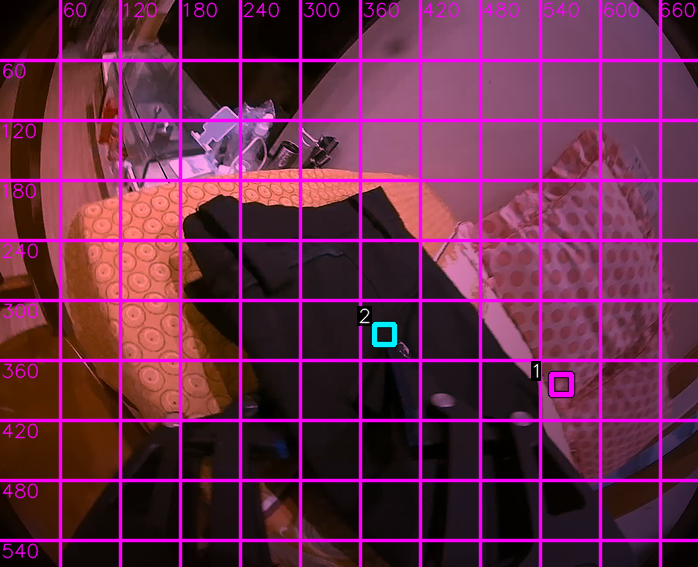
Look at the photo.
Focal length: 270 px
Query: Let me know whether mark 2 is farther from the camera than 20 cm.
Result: No
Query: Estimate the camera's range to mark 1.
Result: 39.5 cm
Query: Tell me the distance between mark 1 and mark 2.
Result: 52.4 cm
